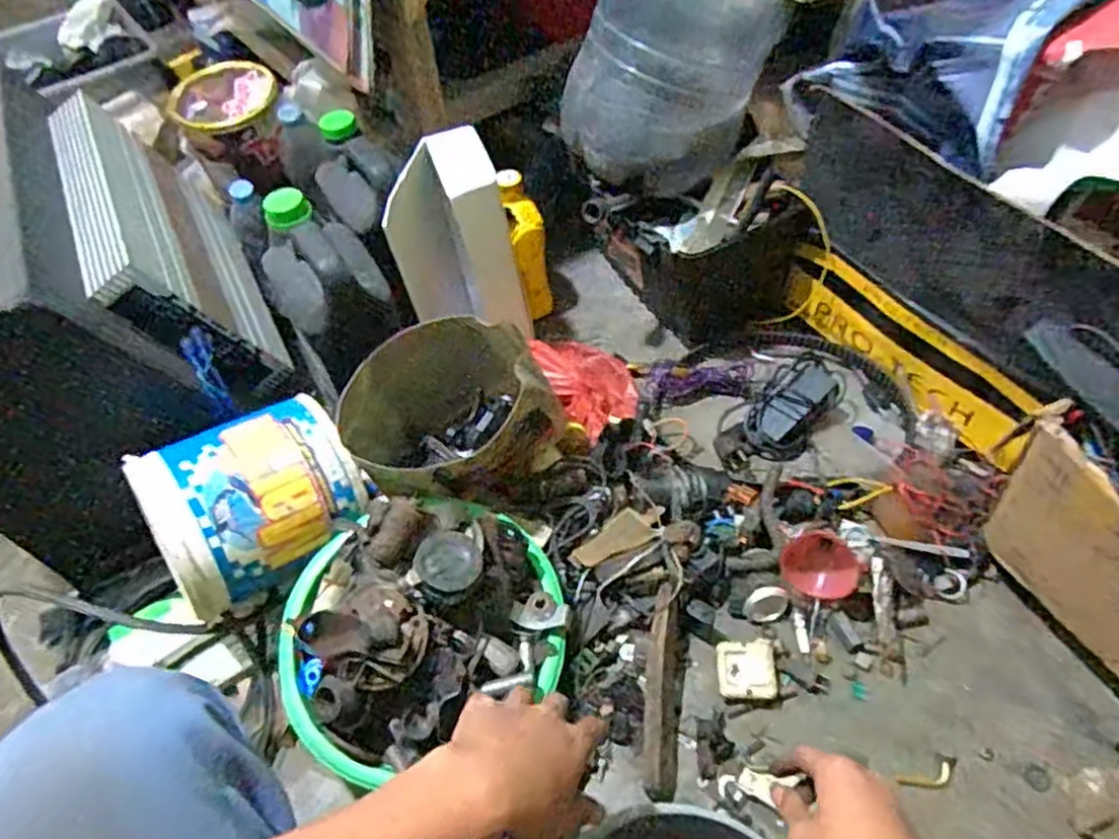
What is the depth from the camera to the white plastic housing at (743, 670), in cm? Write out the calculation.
Edges: (716, 670), (776, 670)
True size across the view ≈ 6.4 cm
Size in the image = 776 − 716 = 60 px
Focal length ≈ 720 px
Depth = focal length × true size ÷ size in the image = 720 × 6.4 ÷ 60 = 76.8 cm
